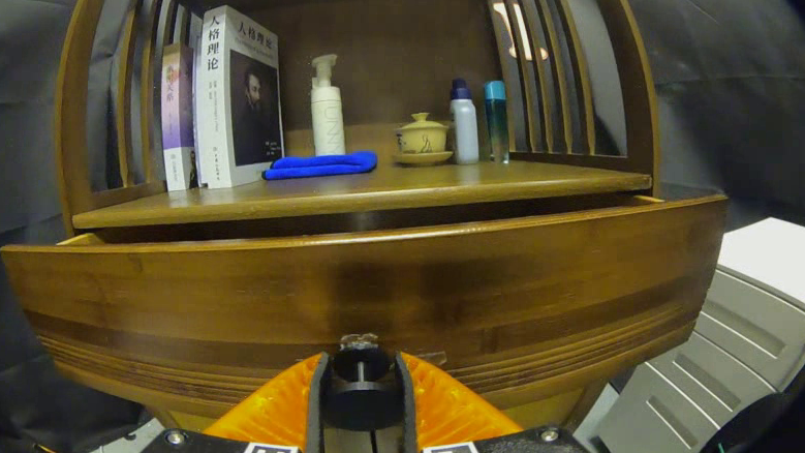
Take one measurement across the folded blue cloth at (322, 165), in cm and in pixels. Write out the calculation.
Real size ≈ 13.9 cm
Opposite edges: (266, 170), (376, 161)
Size in the image = √((376 - 266)² + (170 - 161)²) = 110 px
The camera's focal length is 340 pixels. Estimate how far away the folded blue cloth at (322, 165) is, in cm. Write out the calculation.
Depth = focal length · real size / size in the image = 340 · 13.9 / 110 = 43.0 cm
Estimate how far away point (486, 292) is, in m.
0.139
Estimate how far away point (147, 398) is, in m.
0.154
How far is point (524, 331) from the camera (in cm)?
14.4
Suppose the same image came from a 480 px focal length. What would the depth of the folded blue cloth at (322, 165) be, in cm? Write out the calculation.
Depth = focal length · real size / size in the image = 480 · 13.9 / 110 = 60.7 cm
